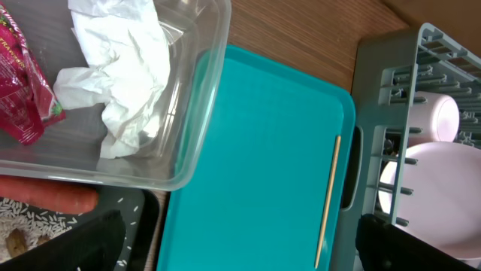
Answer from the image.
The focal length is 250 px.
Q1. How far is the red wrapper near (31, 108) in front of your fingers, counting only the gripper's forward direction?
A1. 13.2 centimetres

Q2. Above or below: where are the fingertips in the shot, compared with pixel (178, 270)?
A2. Above

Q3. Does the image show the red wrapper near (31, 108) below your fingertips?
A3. No

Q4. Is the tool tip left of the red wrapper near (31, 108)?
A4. No

